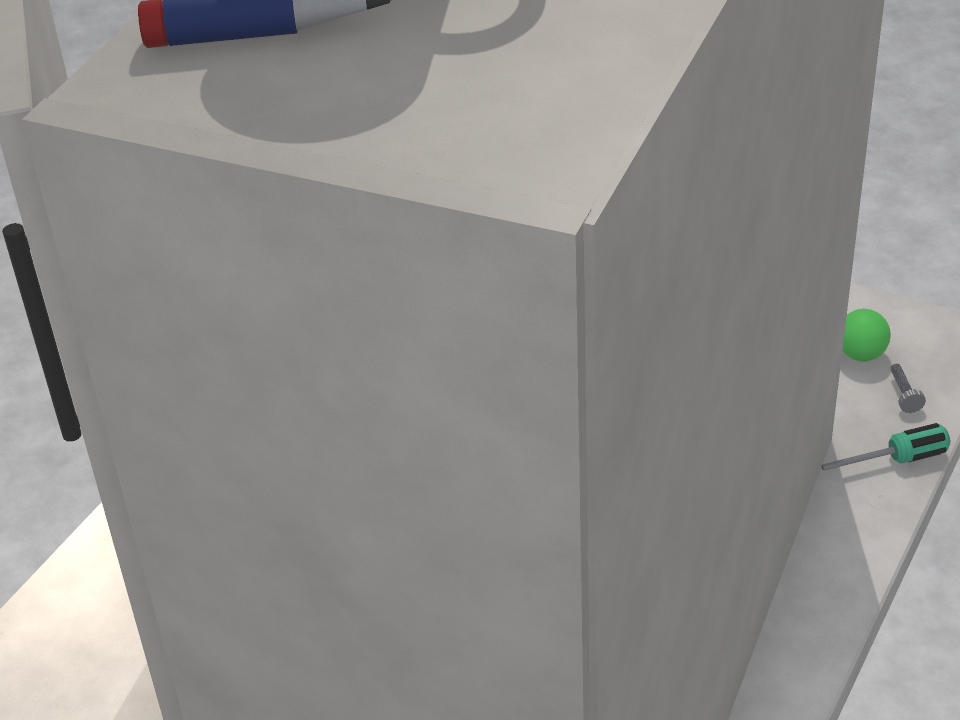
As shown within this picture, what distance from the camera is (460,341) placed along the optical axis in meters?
0.58

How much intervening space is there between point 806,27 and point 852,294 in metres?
0.59

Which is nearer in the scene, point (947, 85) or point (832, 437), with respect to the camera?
point (832, 437)

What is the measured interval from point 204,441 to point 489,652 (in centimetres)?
14.2

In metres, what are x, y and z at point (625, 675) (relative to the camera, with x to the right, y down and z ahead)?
(0.063, 0.136, 0.735)

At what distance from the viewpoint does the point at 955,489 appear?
2.34 metres

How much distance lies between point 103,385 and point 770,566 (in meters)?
0.54

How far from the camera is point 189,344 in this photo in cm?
63.9

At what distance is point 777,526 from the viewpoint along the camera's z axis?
1.07 meters

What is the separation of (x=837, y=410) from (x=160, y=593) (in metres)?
0.65

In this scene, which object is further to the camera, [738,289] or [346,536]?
[738,289]

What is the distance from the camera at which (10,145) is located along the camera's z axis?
1.999 feet

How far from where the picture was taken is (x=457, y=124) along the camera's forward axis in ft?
1.91

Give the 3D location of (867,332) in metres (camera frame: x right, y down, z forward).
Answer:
(0.289, -0.021, 1.273)

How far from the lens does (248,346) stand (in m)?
0.63

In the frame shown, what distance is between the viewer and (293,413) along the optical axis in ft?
2.10

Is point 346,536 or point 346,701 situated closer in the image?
point 346,536

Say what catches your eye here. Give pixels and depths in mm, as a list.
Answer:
- ball (865, 335): 1274 mm
- bolt (908, 395): 1244 mm
